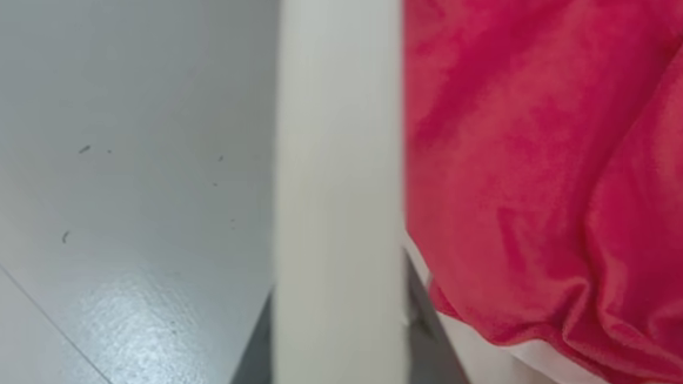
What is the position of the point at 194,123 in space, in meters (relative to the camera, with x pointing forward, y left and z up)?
(0.192, 0.050, 0.023)

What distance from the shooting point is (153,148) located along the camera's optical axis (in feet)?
0.628

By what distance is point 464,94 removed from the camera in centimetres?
17.2

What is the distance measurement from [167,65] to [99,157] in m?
0.038

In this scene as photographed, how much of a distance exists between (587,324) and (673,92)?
0.076m

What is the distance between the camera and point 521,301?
0.580 ft

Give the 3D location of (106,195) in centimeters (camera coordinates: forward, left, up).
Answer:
(19.2, 8.0, -0.1)

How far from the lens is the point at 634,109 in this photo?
0.177 meters

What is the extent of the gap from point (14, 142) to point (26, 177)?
0.012 meters

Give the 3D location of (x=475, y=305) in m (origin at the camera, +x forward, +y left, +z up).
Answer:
(0.177, -0.041, -0.035)

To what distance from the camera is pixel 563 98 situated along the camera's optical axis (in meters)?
0.174

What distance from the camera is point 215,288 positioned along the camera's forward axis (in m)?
0.198

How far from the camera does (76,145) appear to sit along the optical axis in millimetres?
188

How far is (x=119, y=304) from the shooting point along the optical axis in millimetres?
196

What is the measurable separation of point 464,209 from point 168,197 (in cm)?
9.9

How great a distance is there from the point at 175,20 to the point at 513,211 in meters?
0.126

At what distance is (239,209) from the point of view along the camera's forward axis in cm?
19.7

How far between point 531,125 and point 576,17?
0.036m
